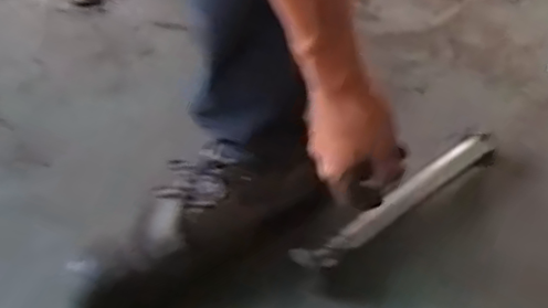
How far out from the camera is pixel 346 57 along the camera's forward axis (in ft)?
1.568

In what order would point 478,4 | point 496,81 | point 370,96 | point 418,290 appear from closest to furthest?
point 370,96 → point 418,290 → point 496,81 → point 478,4

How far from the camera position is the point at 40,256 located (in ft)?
2.475

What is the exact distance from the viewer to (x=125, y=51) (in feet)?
3.238

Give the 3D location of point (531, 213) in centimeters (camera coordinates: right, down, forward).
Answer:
(28.6, 6.7, 75.1)

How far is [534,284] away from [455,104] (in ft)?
0.908

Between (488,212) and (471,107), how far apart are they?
177 millimetres

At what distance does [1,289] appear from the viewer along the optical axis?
734 mm

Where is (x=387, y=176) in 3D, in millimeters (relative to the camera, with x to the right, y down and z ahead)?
(92, 18, 565)

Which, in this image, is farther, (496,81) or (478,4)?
(478,4)

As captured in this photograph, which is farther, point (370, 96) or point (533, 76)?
point (533, 76)

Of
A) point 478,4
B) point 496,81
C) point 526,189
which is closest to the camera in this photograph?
point 526,189

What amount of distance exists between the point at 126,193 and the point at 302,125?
8.29 inches

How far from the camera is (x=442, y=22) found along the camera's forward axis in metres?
1.008

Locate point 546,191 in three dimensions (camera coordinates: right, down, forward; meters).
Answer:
(0.313, 0.044, 0.774)

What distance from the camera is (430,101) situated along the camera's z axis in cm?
89.8

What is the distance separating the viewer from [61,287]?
719mm

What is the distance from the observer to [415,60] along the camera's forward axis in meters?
0.959

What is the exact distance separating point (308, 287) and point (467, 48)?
0.472m

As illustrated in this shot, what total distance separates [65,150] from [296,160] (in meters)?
0.305

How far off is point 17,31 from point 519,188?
0.709 m

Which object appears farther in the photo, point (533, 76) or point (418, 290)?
point (533, 76)

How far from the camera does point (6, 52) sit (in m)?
1.002
